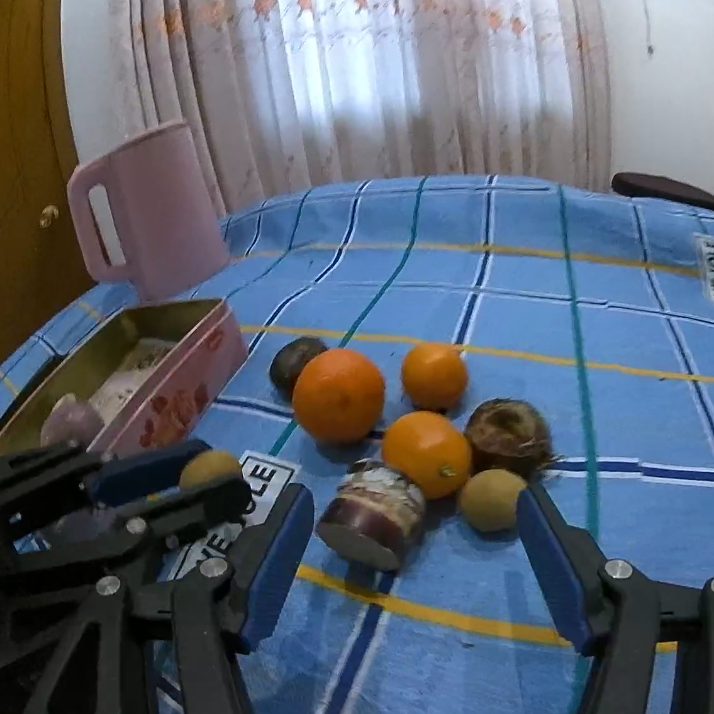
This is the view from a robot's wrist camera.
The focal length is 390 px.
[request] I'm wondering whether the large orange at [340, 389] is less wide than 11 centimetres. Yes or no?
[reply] yes
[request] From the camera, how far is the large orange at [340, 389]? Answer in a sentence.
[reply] The large orange at [340, 389] appears at a camera distance of 16.8 centimetres.
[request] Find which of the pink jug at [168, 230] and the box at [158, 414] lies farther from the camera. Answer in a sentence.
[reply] Comparing how far the pink jug at [168, 230] and the box at [158, 414] are from the camera, the farther is the pink jug.
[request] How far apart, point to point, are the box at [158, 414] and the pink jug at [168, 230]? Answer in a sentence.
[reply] The 3D distance between the box at [158, 414] and the pink jug at [168, 230] comes to 30.6 centimetres.
